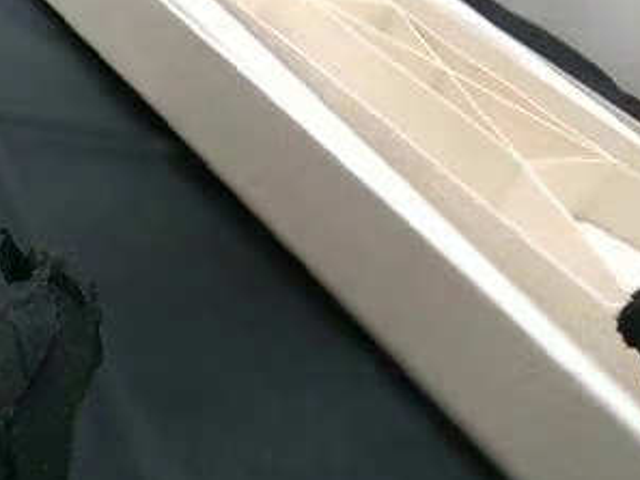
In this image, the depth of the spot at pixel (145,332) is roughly 192 mm.
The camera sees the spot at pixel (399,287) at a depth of 217 mm.
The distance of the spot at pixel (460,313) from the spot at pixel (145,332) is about 72 mm.
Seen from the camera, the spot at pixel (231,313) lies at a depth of 213 mm.
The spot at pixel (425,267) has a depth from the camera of 209 mm.
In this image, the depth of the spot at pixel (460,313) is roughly 206 mm.
